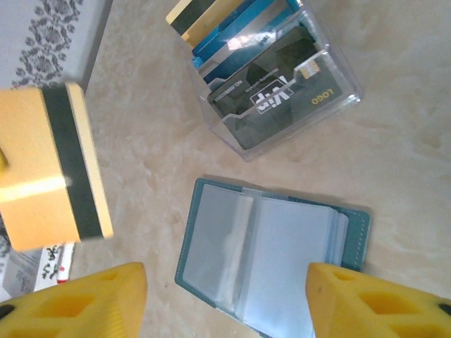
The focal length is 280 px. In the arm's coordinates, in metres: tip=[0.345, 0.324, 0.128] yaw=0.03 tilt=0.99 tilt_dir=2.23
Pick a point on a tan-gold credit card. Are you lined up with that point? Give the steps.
Tan-gold credit card: at (52, 195)
Where the gripper would land, going straight down: (346, 265)
Gap right in the picture ≈ -0.099 m
Gap up in the picture ≈ 0.038 m
Picture right, in the arm's axes = (cos(yaw), sin(yaw)) = (cos(0.03), sin(0.03)) = (1.000, 0.030)
Picture up, in the arm's axes = (-sin(yaw), cos(yaw)) = (-0.030, 1.000)
Move = gap right * picture right + gap up * picture up = -0.099 * (1.000, 0.030) + 0.038 * (-0.030, 1.000) = (-0.100, 0.035) m
New position = tip + move = (0.345, 0.324) + (-0.100, 0.035) = (0.245, 0.359) m
Distance to move = sqrt((-0.100)^2 + 0.035^2) = 0.106 m
Lined up (within 0.02 m)? 0.106 >= 0.02, so no
